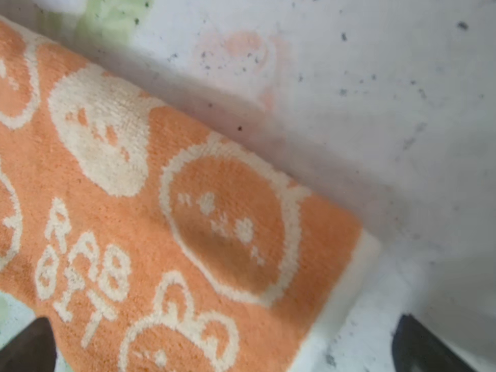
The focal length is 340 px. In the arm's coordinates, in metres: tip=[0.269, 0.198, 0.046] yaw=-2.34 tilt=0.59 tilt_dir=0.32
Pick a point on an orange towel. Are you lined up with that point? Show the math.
Orange towel: at (189, 268)
Going straight down, the gripper lands at: (252, 295)
Offset right in the image ≈ -0.024 m
Offset up in the image ≈ 0.002 m
Image right, in the arm's axes = (cos(yaw), sin(yaw)) = (cos(-2.34), sin(-2.34)) = (-0.696, -0.718)
Image up, in the arm's axes = (-sin(yaw), cos(yaw)) = (0.718, -0.696)
Move = offset right * image right + offset up * image up = -0.024 * (-0.696, -0.718) + 0.002 * (0.718, -0.696) = (0.018, 0.016) m
New position = tip + move = (0.269, 0.198) + (0.018, 0.016) = (0.287, 0.214) m
Length of the move = sqrt(0.018^2 + 0.016^2) = 0.024 m
Lined up (within 0.02 m)? 0.024 >= 0.02, so no
